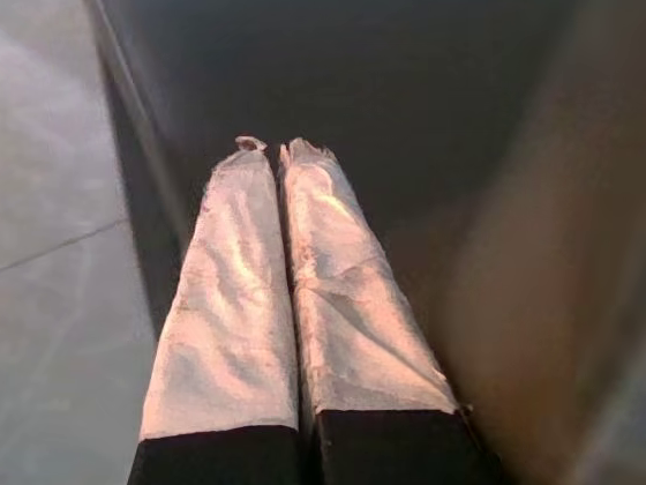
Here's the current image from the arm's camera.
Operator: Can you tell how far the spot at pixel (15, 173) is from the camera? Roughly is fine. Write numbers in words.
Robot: one thousand fifty-two millimetres
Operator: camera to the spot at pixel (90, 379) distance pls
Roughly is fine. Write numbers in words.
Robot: eight hundred fifty-five millimetres
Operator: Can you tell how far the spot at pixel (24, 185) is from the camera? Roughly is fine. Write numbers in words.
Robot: one thousand thirty-seven millimetres
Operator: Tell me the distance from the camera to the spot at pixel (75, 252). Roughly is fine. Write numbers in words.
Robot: nine hundred sixty-seven millimetres
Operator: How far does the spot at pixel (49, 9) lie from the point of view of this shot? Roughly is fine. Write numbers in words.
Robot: one thousand three hundred twenty-five millimetres
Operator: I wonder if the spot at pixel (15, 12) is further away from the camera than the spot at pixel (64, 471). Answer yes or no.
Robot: yes
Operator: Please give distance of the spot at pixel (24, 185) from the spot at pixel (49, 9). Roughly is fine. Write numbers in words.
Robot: four hundred sixty-three millimetres
